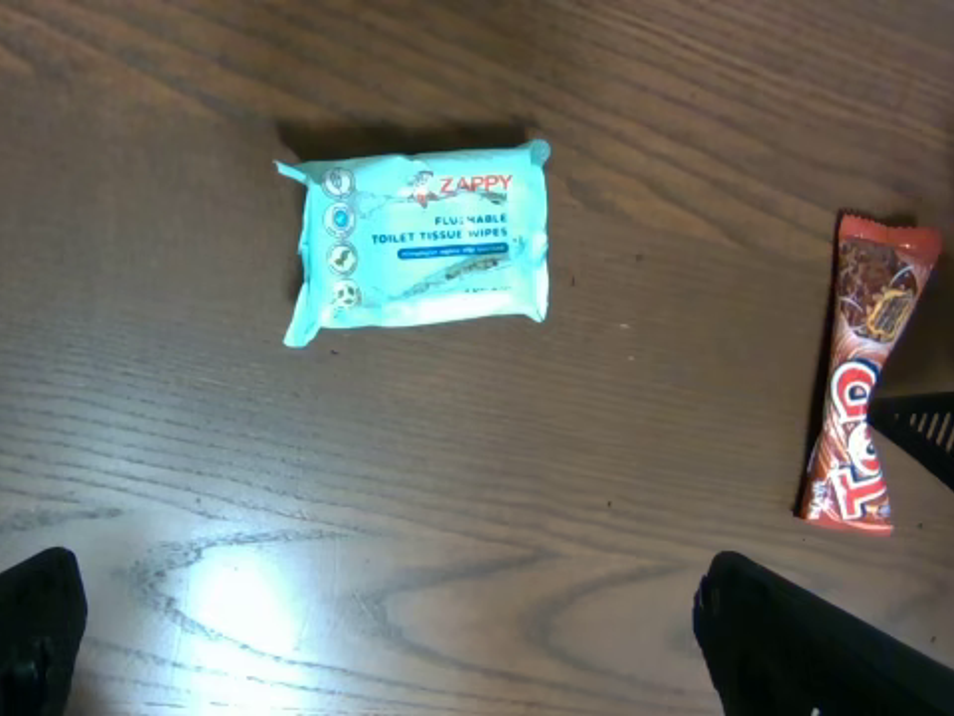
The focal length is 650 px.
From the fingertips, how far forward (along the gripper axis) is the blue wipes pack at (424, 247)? Roughly 19.7 cm ahead of the tips.
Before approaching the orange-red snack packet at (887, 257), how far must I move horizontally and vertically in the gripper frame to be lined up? The sideways and vertical offset from the gripper's axis to the orange-red snack packet at (887, 257) is 28.6 cm to the right and 3.6 cm down.
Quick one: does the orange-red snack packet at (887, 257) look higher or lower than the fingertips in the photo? In the photo, the orange-red snack packet at (887, 257) appears higher than the fingertips.
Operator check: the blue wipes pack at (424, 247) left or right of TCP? From what I can see, right.
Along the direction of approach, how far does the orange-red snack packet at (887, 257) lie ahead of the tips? Roughly 28.3 cm ahead of the tips.
